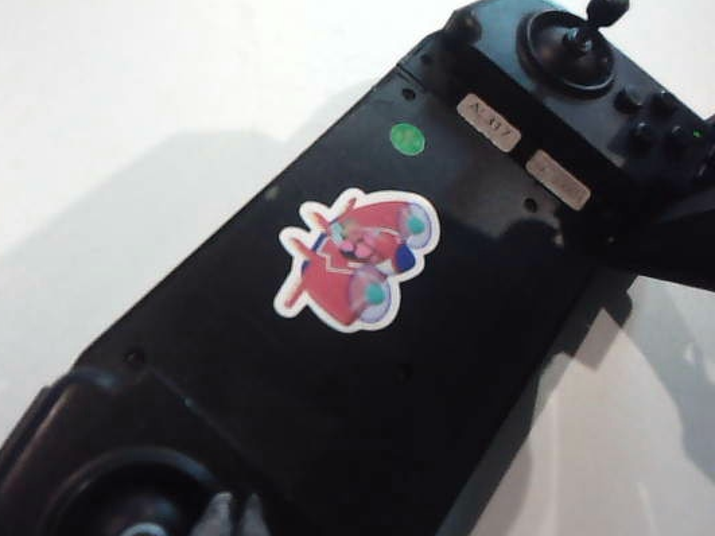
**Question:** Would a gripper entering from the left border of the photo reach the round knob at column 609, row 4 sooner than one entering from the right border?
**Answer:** No.

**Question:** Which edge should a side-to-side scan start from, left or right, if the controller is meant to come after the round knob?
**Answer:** Right.

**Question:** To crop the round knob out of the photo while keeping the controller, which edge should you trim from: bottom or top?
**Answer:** Top.

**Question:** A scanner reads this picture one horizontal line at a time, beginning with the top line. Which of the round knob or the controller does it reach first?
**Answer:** The round knob.

